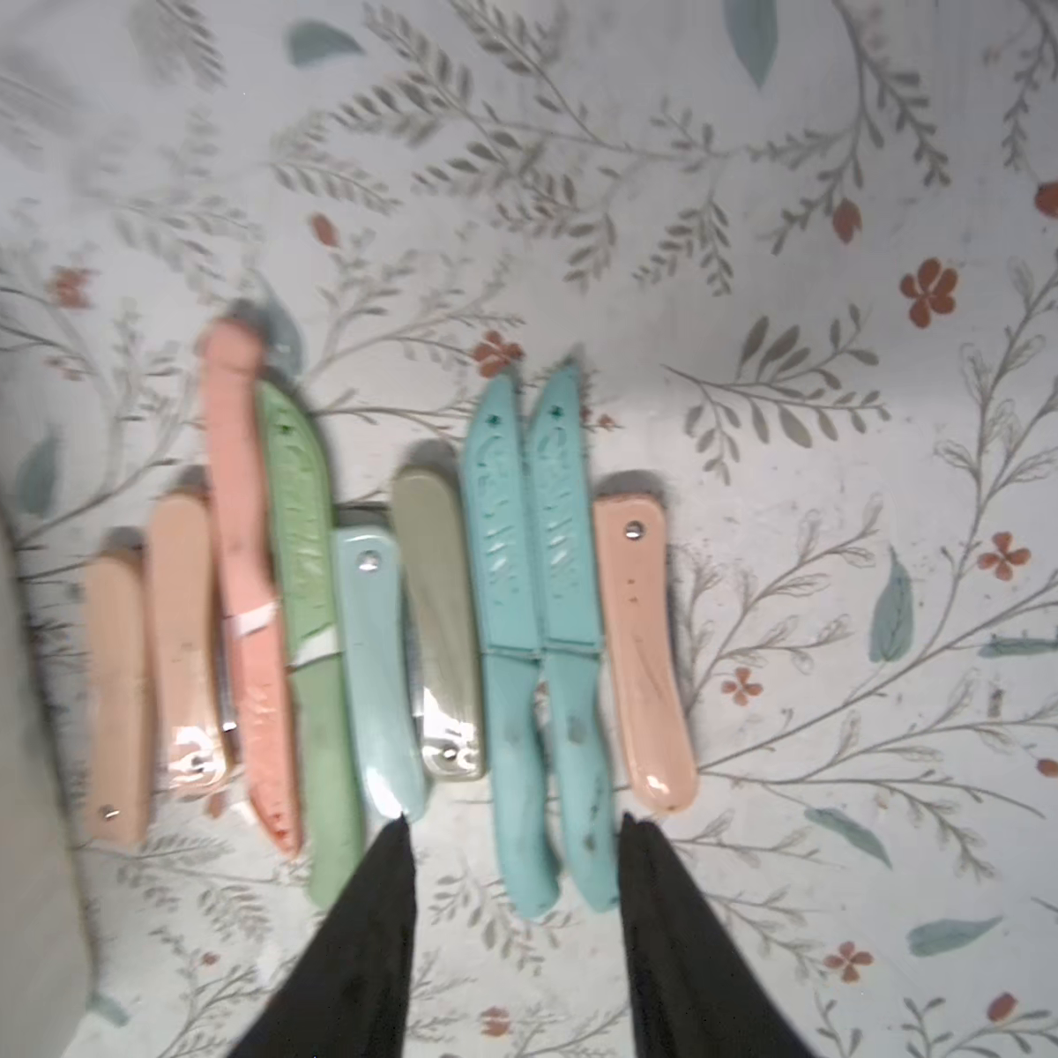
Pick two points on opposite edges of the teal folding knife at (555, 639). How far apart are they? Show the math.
Physical size: about 3.8 cm
Opposite edges: (481, 646), (600, 636)
Size in pixels = sqrt((600 - 481)^2 + (646 - 636)^2) = 119 px
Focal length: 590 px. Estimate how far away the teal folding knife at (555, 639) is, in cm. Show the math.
Depth = focal length * physical size / size in pixels = 590 * 3.8 / 119 = 18.8 cm
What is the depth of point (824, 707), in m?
0.195
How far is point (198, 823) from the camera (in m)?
0.217
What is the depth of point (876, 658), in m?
0.191
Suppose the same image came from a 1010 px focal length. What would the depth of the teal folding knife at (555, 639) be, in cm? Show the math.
Depth = focal length * physical size / size in pixels = 1010 * 3.8 / 119 = 32.3 cm
